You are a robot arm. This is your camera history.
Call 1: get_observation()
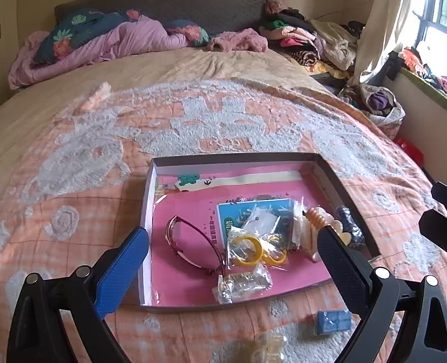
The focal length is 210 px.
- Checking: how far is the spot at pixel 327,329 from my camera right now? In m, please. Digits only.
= 0.170
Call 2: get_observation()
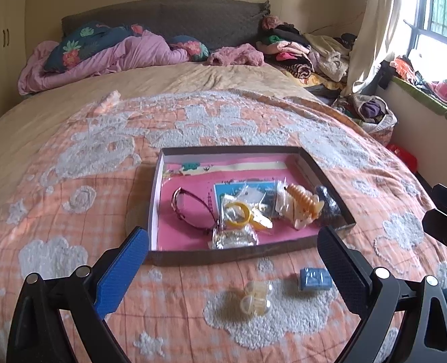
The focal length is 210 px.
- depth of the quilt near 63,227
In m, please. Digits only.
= 0.267
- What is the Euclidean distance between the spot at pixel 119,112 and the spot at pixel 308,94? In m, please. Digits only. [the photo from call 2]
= 0.842
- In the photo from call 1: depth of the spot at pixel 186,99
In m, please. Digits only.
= 0.561
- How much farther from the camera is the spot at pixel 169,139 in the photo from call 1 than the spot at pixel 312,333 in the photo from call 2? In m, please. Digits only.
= 0.223
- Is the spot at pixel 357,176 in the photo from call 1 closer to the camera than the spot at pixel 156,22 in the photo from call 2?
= Yes.
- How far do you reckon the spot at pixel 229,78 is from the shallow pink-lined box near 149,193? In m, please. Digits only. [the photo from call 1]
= 0.583
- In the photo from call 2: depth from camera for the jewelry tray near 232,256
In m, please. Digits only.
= 0.253
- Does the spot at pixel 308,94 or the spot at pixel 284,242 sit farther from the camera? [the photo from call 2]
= spot at pixel 308,94
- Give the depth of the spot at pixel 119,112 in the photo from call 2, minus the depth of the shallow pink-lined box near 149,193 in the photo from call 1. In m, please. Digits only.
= 0.314
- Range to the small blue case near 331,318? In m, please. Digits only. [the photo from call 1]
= 0.179
